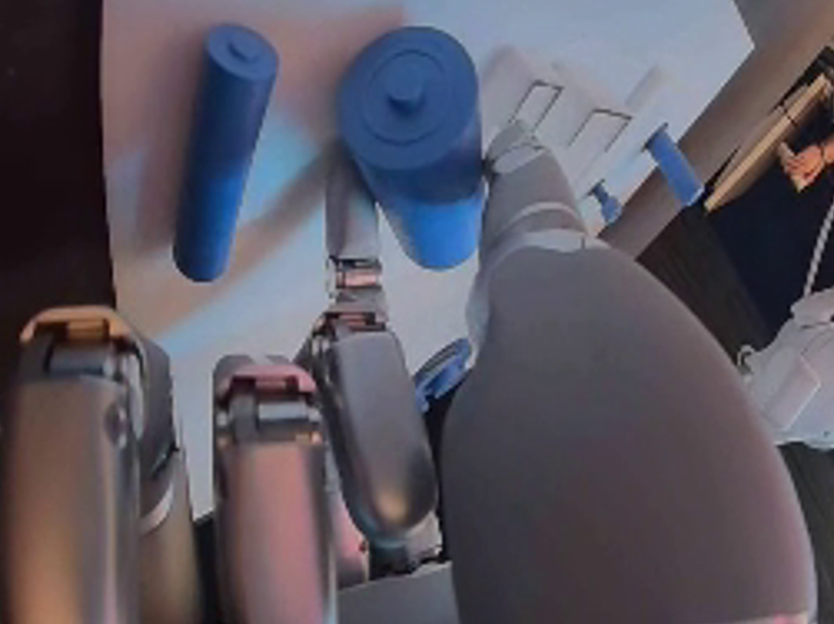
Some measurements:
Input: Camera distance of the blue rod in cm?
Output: That's 8 centimeters.
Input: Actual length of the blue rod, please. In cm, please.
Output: That's around 5 centimeters.
